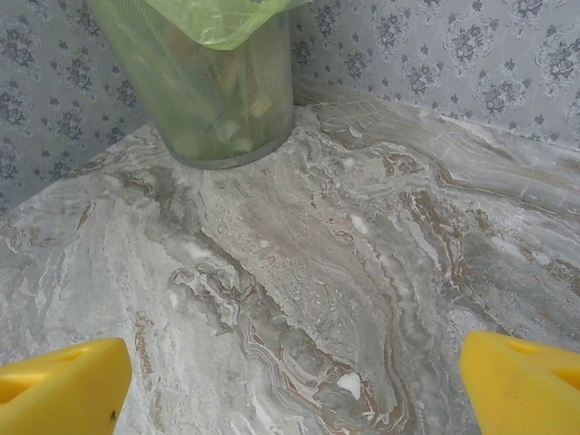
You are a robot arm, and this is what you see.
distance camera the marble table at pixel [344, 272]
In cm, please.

approx. 37.6 cm

